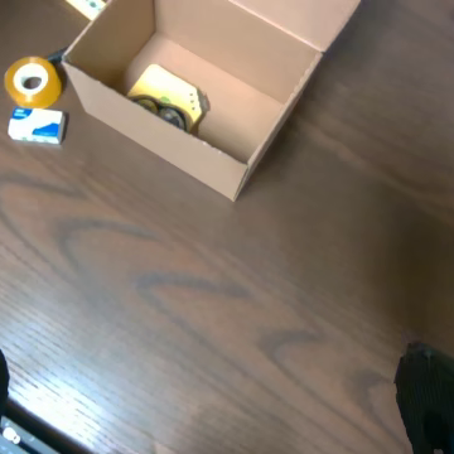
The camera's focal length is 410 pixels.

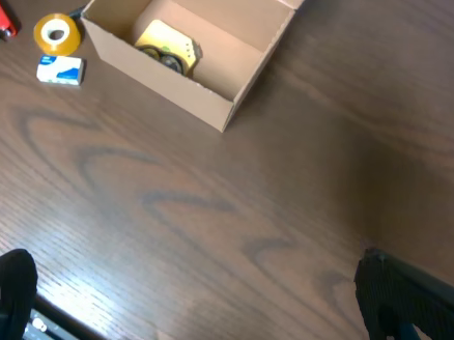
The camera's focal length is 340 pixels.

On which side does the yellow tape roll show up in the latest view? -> left
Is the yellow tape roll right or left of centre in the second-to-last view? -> left
